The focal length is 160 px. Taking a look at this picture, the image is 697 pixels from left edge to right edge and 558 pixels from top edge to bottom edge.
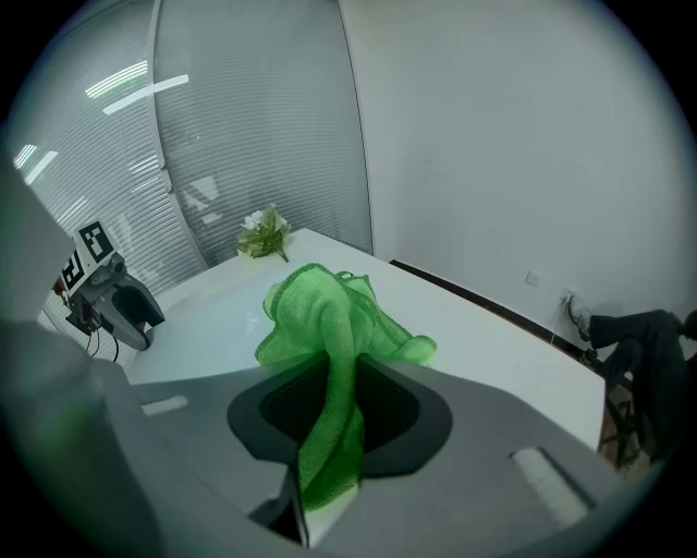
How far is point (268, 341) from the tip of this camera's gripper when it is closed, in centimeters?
5.4

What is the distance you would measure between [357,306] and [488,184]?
3.478ft

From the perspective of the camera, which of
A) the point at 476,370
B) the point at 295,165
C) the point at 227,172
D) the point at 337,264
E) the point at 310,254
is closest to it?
the point at 476,370

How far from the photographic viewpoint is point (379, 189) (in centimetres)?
108.1

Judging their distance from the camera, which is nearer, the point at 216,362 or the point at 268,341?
the point at 268,341

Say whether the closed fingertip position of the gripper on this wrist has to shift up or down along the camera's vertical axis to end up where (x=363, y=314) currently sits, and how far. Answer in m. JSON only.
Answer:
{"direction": "up", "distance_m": 0.027}

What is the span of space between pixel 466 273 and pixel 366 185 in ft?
3.057

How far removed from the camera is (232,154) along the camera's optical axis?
0.527m

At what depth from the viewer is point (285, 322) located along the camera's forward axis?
0.348 ft

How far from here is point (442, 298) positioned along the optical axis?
219 mm

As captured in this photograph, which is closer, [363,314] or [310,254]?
[363,314]

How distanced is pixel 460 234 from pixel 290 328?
1168 mm

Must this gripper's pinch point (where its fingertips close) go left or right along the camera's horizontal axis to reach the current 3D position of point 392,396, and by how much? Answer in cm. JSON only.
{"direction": "right", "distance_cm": 2.9}

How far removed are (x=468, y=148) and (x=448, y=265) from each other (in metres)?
0.781

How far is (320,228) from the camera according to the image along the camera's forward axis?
3.115 ft

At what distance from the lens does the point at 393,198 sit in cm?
115.4

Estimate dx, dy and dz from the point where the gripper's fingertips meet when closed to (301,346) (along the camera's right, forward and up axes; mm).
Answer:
(-25, 0, 4)

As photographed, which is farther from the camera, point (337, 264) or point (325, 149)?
point (325, 149)

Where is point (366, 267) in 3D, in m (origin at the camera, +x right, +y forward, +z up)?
(0.036, 0.311, 0.016)

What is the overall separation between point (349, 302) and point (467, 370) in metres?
0.146

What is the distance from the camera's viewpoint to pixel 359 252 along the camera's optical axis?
0.368 m

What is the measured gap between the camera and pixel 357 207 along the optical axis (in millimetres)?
1057

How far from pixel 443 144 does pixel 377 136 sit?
0.425m

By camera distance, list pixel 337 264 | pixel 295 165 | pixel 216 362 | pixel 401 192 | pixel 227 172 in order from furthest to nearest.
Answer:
pixel 401 192, pixel 295 165, pixel 227 172, pixel 337 264, pixel 216 362

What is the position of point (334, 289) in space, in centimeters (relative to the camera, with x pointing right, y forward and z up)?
(-0.8, 10.9, -0.9)

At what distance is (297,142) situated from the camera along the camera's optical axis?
672 millimetres

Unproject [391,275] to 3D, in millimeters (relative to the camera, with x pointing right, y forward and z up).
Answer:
(77, 283, 1)
